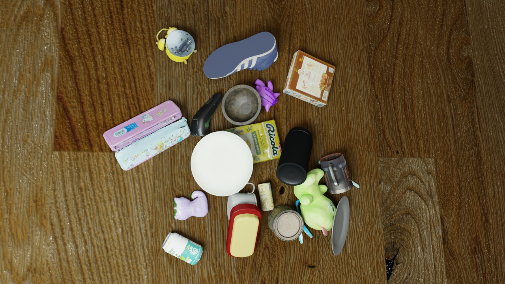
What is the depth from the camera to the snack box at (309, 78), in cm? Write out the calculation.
Opposite edges: (288, 70), (330, 87)
Real size across the view ≈ 14.8 cm
Size in the image = √((330 - 288)² + (87 - 70)²) = 45 px
Focal length ≈ 360 px
Depth = focal length × real size / size in the image = 360 × 14.8 / 45 = 118.4 cm
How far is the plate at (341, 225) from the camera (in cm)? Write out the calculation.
Opposite edges: (345, 196), (335, 255)
Real size across the view ≈ 18.0 cm
Size in the image = √((345 - 335)² + (255 - 196)²) = 60 px
Depth = focal length × real size / size in the image = 360 × 18.0 / 60 = 108.0 cm
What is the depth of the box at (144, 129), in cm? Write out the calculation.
Opposite edges: (110, 148), (180, 111)
Real size across the view ≈ 22.2 cm
Size in the image = √((180 - 110)² + (148 - 111)²) = 79 px
Depth = focal length × real size / size in the image = 360 × 22.2 / 79 = 101.2 cm
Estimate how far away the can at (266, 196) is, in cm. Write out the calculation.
Opposite edges: (263, 183), (268, 210)
Real size across the view ≈ 8.4 cm
Size in the image = √((268 - 263)² + (210 - 183)²) = 27 px
Depth = focal length × real size / size in the image = 360 × 8.4 / 27 = 112.0 cm
